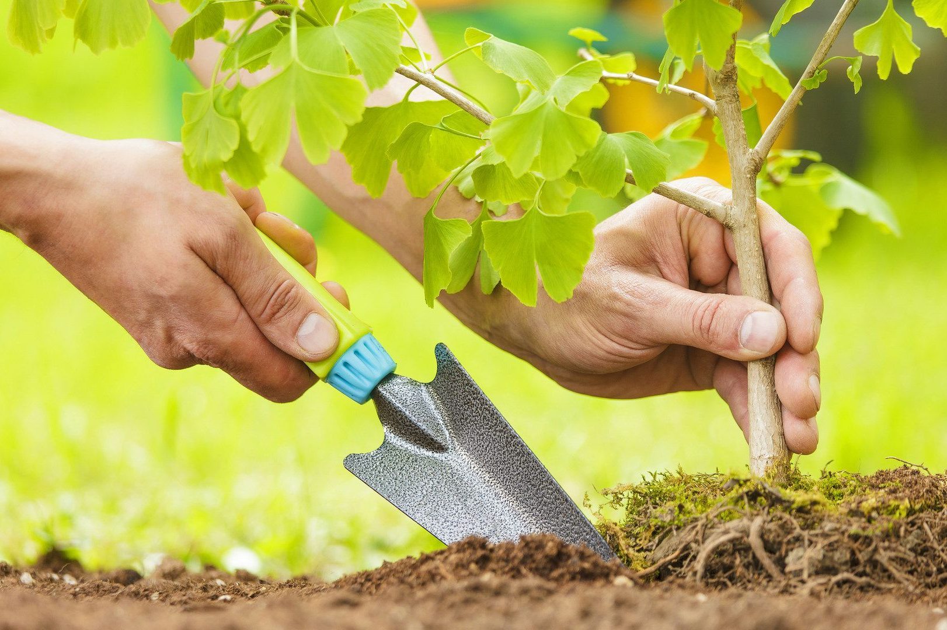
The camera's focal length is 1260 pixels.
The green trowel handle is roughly 3.2 cm across.
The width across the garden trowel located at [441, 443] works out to 6.4 cm.
